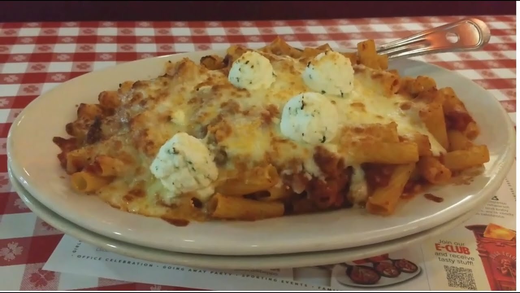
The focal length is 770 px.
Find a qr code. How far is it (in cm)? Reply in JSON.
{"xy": [460, 277], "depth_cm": 47.2}
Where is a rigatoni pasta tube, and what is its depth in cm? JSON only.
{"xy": [243, 208], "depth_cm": 46.6}
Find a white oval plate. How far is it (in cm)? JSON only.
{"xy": [258, 233], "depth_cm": 44.6}
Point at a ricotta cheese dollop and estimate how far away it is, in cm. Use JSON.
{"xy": [185, 167], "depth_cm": 46.0}
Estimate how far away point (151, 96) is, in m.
0.55
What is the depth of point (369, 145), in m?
0.48
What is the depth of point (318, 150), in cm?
48.1
